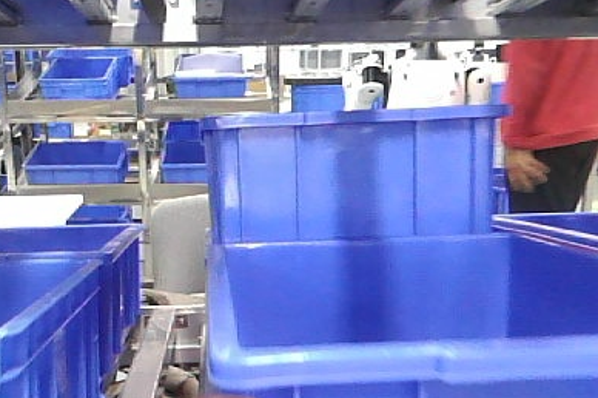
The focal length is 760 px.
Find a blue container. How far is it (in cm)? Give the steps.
Position in the image: (364, 173)
Opposite edges: (212, 180), (490, 169)
Size in pixels = sqrt((490 - 212)^2 + (180 - 169)^2) = 278 px
Actual size ≈ 29.9 cm
Distance from the camera = focal length * actual size / size in pixels = 760 * 29.9 / 278 = 81.7 cm
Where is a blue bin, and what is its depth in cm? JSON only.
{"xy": [566, 363], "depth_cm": 39.0}
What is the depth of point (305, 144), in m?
0.82
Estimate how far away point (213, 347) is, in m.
0.41
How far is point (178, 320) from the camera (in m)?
1.33
